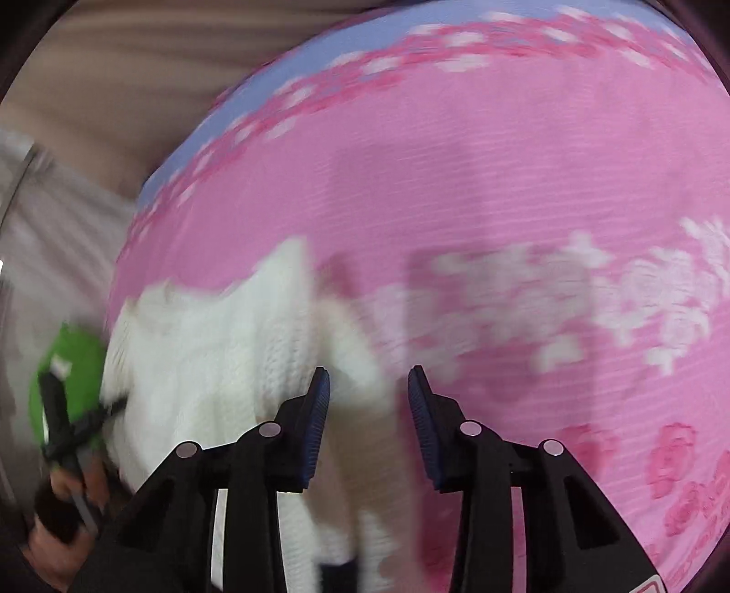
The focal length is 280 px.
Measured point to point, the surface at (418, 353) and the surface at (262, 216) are 17.9 cm apart.
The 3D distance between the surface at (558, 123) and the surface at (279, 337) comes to 22.1 cm.
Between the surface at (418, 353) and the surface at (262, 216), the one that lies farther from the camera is the surface at (262, 216).
